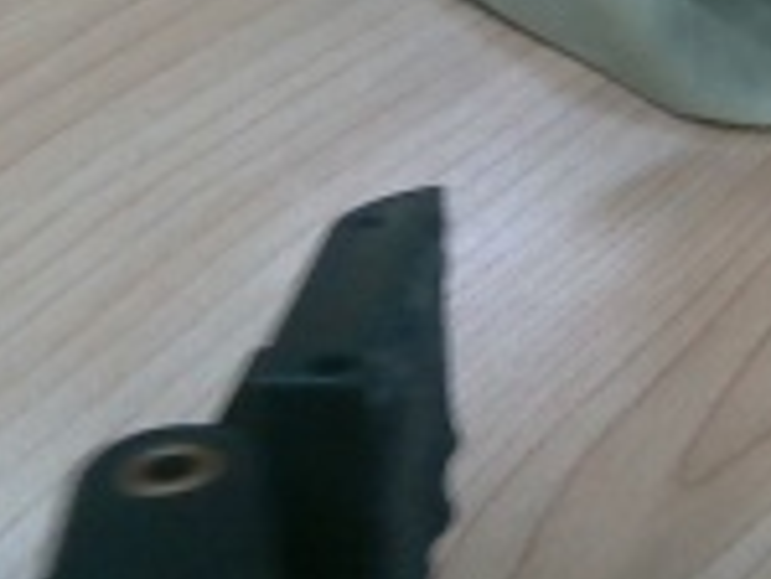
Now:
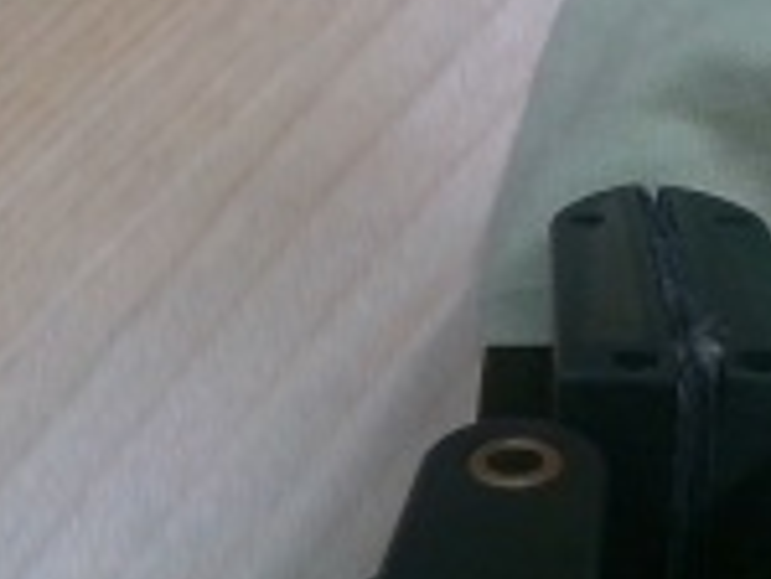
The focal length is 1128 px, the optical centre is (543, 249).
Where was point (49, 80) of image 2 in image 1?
out of view
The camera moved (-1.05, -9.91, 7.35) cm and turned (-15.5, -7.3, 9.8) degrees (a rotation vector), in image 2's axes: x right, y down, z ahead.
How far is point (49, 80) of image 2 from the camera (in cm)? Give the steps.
Match in image 1: out of view, so can't triangulate
Depth ~ 12.8 cm
